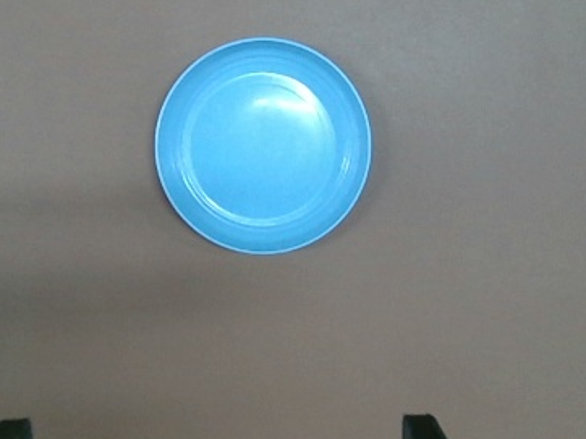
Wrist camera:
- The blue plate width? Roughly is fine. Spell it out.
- Nineteen centimetres.
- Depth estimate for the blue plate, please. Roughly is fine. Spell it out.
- Fifty-nine centimetres.
